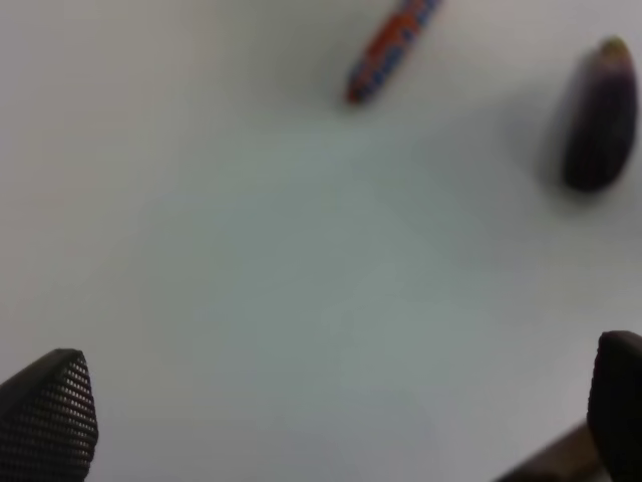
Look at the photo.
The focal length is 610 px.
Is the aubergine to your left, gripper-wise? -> nope
